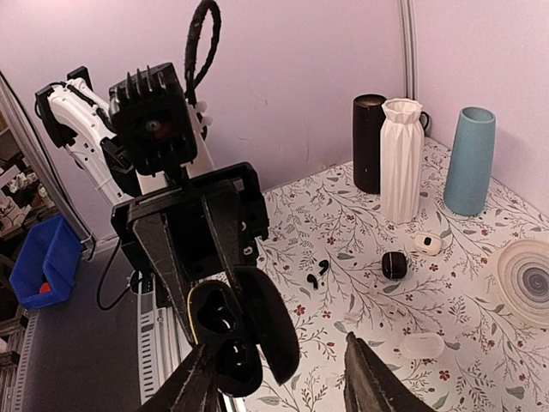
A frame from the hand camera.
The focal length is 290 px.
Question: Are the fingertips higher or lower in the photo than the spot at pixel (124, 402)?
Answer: In the photo, the fingertips appear higher than the spot at pixel (124, 402).

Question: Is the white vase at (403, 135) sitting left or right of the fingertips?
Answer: The white vase at (403, 135)? right.

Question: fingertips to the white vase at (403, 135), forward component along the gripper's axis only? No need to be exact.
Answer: 39 centimeters ahead.

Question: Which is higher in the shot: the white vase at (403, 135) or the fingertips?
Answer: The white vase at (403, 135) is higher in the shot.

